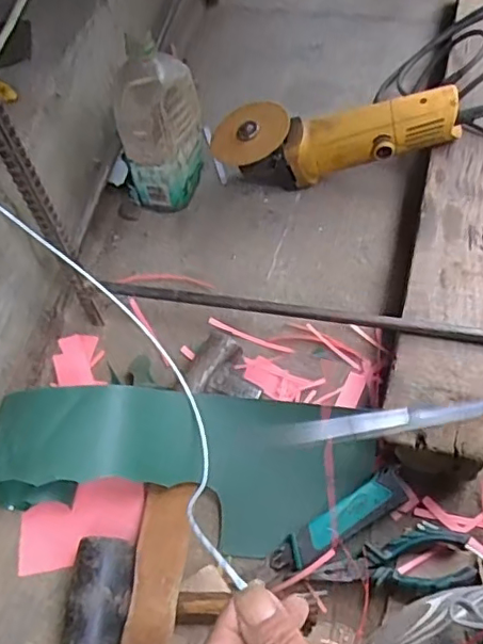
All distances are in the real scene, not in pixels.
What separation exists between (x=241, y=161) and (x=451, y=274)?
28.5cm

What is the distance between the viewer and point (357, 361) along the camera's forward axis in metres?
0.64

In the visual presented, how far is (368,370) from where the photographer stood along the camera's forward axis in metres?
0.63

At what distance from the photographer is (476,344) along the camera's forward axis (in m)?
0.57

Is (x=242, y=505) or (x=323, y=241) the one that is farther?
(x=323, y=241)

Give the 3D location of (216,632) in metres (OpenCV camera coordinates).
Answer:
(-0.012, 0.153, 0.286)

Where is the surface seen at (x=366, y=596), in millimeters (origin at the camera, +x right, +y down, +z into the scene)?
(111, 243, 514)

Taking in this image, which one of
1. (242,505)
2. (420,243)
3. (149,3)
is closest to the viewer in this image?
(242,505)

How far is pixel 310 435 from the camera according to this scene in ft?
0.97

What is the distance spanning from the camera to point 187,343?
2.209ft

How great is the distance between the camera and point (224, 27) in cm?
107.9

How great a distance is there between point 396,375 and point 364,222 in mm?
249

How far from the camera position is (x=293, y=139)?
72.9cm

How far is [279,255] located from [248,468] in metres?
0.28

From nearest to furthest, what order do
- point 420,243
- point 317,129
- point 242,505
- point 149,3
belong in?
point 242,505 → point 420,243 → point 317,129 → point 149,3

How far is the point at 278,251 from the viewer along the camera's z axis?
0.73 metres

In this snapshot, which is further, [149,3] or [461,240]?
[149,3]

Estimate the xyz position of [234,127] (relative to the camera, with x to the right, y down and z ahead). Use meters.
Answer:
(-0.009, -0.235, 0.745)

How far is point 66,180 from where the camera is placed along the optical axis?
0.66 metres

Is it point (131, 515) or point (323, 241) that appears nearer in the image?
point (131, 515)

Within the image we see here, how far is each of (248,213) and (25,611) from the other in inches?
19.94

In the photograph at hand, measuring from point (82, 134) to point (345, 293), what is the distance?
361 millimetres

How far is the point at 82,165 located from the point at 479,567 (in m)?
0.60
